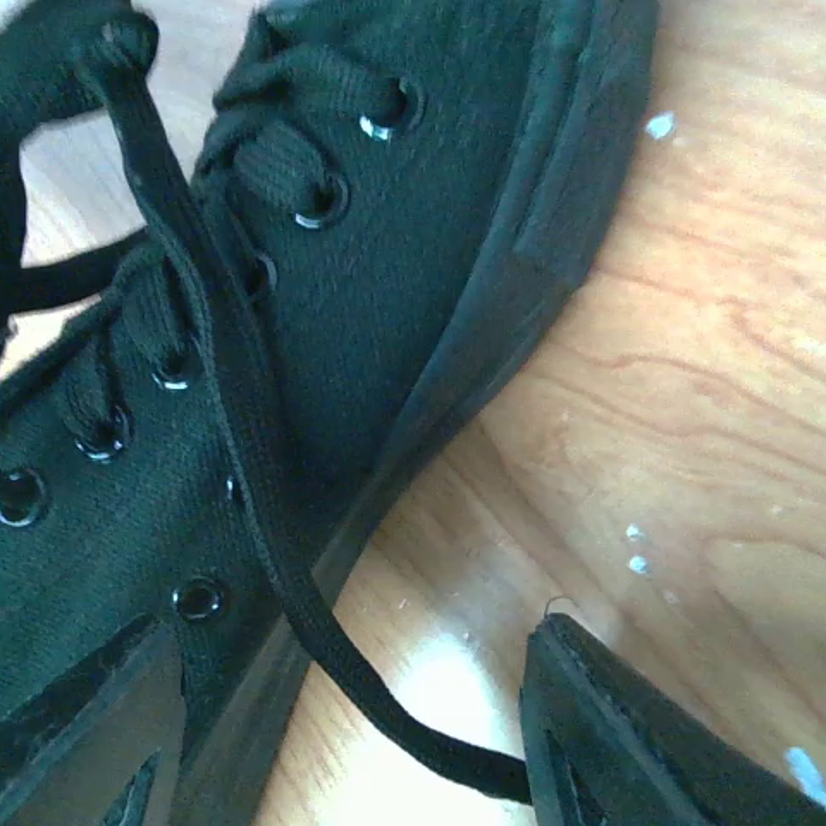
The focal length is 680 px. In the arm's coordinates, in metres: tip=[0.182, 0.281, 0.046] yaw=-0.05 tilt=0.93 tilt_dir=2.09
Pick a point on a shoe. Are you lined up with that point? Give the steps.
Shoe: at (172, 489)
Spot straight below the gripper: (350, 650)
Gap right in the picture ≈ -0.022 m
Gap up in the picture ≈ 0.023 m
Picture right, in the arm's axes = (cos(yaw), sin(yaw)) = (cos(-0.05), sin(-0.05)) = (0.999, -0.050)
Picture up, in the arm's axes = (-sin(yaw), cos(yaw)) = (0.050, 0.999)
Move = gap right × picture right + gap up × picture up = -0.022 × (0.999, -0.050) + 0.023 × (0.050, 0.999) = (-0.021, 0.024) m
Goal = tip + move = (0.182, 0.281) + (-0.021, 0.024) = (0.161, 0.305) m
Length of the move = √((-0.021)² + 0.024²) = 0.032 m
Lined up (within 0.02 m)? 0.032 ≥ 0.02, so no
